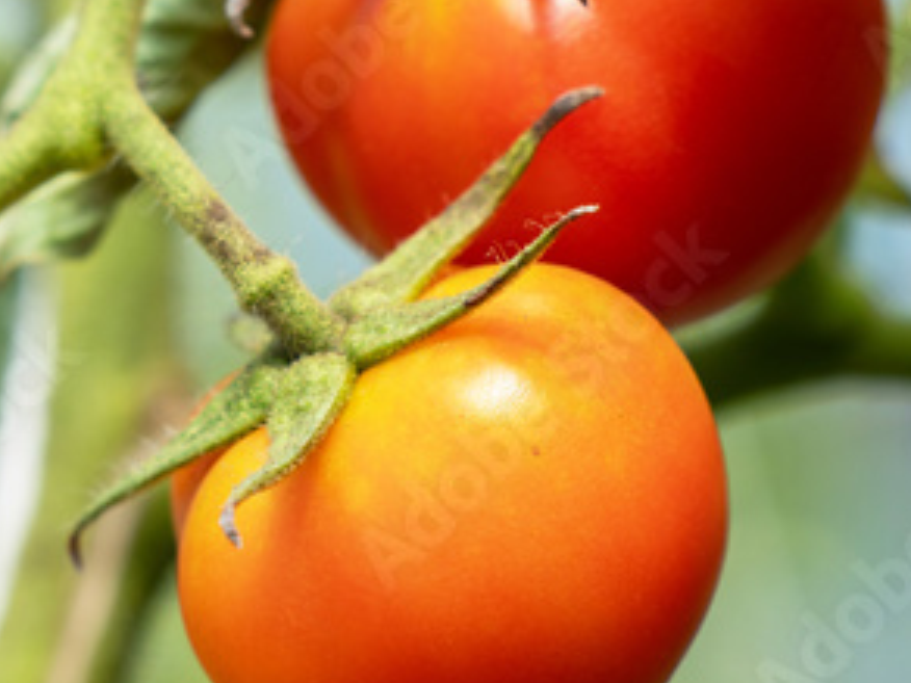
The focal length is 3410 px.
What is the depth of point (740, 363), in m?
0.41
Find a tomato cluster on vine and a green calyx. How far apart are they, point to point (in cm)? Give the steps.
Tomato cluster on vine: at (488, 23), depth ≈ 31.7 cm
Green calyx: at (347, 341), depth ≈ 29.7 cm
Gap in the image plane ≈ 3.4 cm
Depth gap = 31.7 - 29.7 = 2.0 cm
Total distance = √(gap in the image plane² + depth gap²) = √(3.4² + 2.0²) = 3.9 cm
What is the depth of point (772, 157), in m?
0.32
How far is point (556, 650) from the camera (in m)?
0.29
